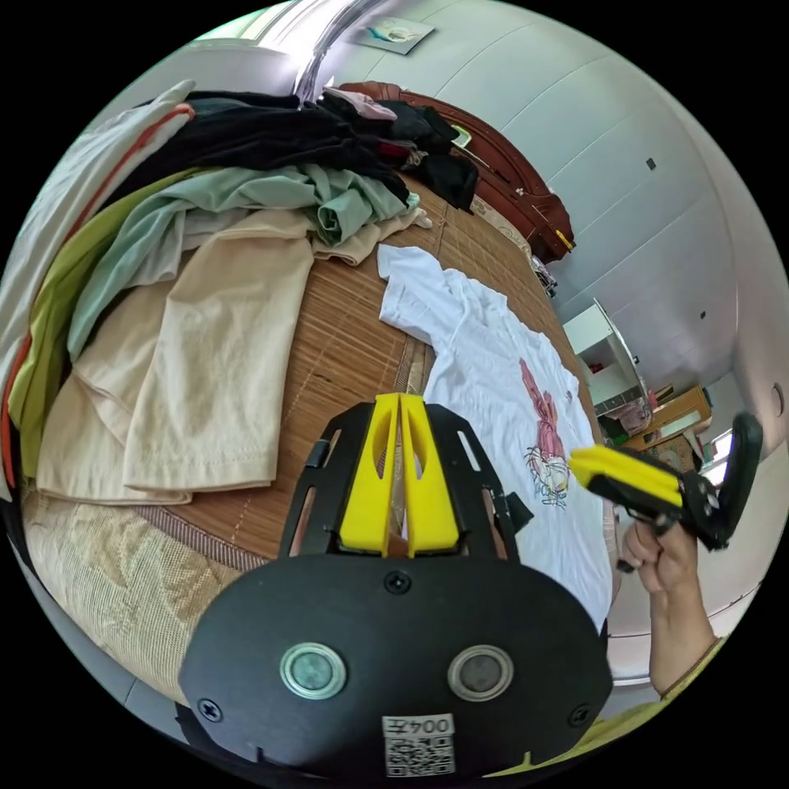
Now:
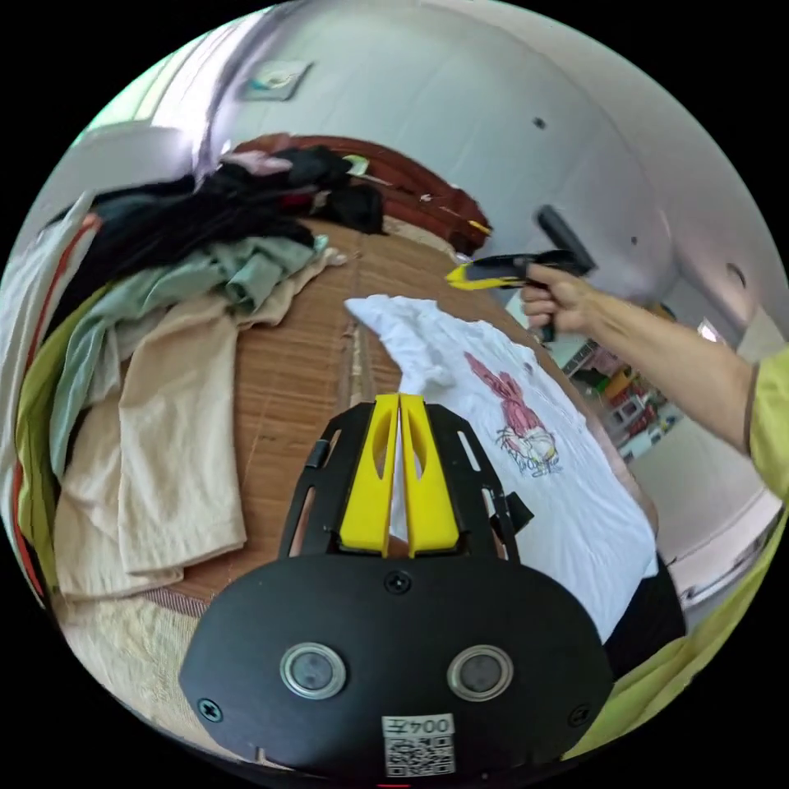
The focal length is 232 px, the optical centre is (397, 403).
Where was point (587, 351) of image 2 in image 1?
[619, 401]
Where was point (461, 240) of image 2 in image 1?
[541, 245]
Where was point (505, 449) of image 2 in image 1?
[529, 467]
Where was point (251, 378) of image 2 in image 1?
[317, 311]
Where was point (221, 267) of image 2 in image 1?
[316, 189]
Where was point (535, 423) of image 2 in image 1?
[559, 452]
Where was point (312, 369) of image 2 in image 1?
[381, 323]
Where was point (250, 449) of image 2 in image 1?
[301, 383]
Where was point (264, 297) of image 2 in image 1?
[350, 233]
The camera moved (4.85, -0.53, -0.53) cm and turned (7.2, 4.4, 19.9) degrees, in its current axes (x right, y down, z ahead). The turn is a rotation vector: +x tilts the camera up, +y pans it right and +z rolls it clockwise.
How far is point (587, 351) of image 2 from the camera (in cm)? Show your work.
In image 1: (619, 401)
Lens distortion: too large to triangulate
Depth by eye ≈ 253.5 cm
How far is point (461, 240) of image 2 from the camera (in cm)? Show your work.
In image 1: (541, 245)
Lens distortion: too large to triangulate
Depth by eye ≈ 201.5 cm
